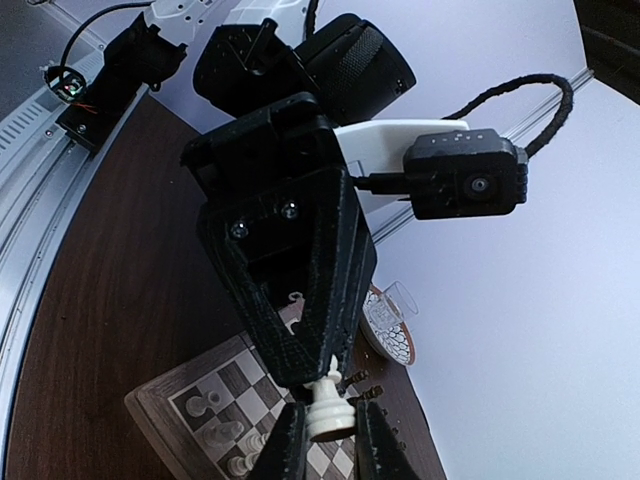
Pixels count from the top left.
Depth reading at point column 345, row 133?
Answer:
15.3cm.
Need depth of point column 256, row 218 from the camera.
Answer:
12.8cm.
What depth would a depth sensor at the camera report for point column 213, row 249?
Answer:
12.4cm.
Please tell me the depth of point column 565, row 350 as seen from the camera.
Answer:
54.5cm.
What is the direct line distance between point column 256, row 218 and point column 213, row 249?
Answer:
2.0cm.
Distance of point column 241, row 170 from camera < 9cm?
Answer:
No.
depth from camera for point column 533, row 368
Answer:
57.1cm.
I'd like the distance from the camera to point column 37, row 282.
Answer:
20.2cm.
